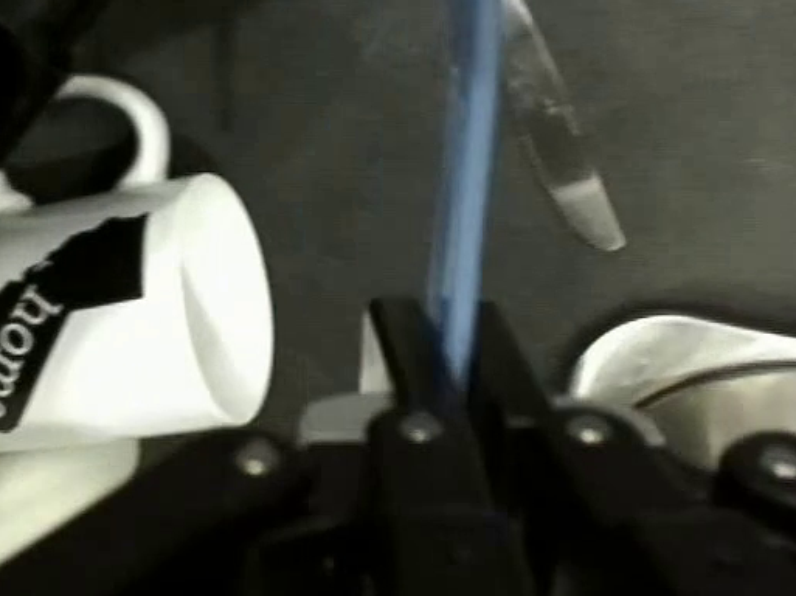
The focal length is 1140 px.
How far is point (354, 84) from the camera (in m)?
0.393
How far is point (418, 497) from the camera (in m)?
0.109
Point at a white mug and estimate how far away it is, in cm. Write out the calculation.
Location: (86, 318)
Endpoints: (67, 202), (99, 442)
Size in the image = √((99 - 67)² + (442 - 202)²) = 242 px
True size ≈ 8.3 cm
Depth = focal length × true size / size in the image = 1140 × 8.3 / 242 = 39.1 cm
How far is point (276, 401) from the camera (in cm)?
46.8
